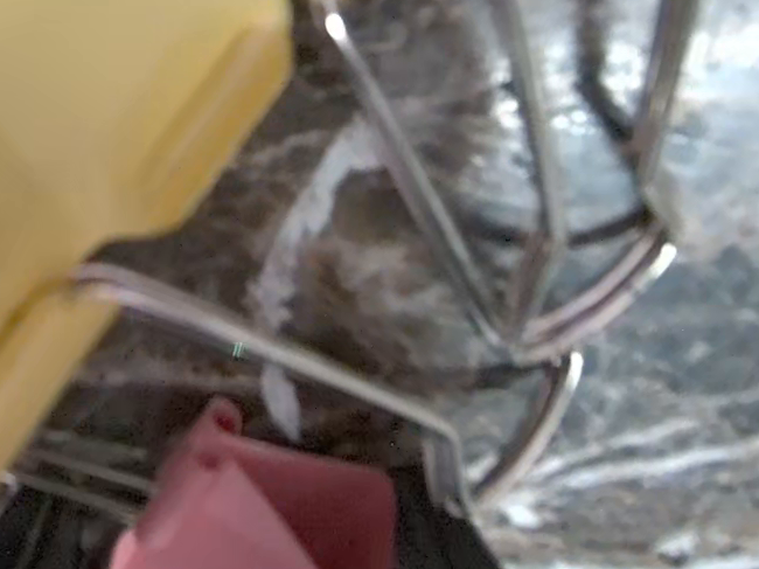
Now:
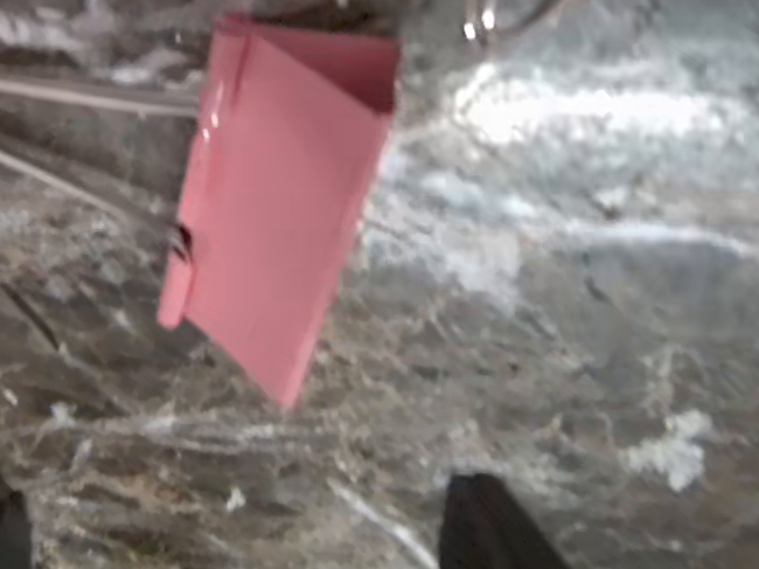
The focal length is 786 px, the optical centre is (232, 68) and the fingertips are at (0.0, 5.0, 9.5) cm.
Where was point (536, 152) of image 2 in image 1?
[571, 524]
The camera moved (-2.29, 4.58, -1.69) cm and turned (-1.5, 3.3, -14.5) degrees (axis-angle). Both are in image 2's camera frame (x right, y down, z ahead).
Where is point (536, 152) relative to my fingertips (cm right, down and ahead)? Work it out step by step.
In image 1: (571, 524)
Lens distortion: small
Corrected for the turn = (571, 524) rotated by (1.5, -3.3, 14.5) degrees = (397, 551)
Disparity in y = 551 - 152 = 399 px
Pixels from centre = 551 - 68 = 483 px
Depth = (focal length * move down - pixels from centre * move ahead) / disparity = (786 * 4.58 - 483 * (-1.69)) / 399 = (3599.88 - (-816.27)) / 399 = 4416.15 / 399 = 11.1 cm
Right of the camera = (x - centre x) * depth / focal length = (536 - 232) * 11.1 / 786 = 4.3 cm
Down from the camera = (y - centre y) * depth / focal length = (152 - 68) * 11.1 / 786 = 1.2 cm
Offset = (right, down, depth) - fingertips = (4.3, 1.2, 11.1) - (0.0, 5.0, 9.5) = (4.3, -3.8, 1.6) cm
Would the fingertips close on that exact spot? no
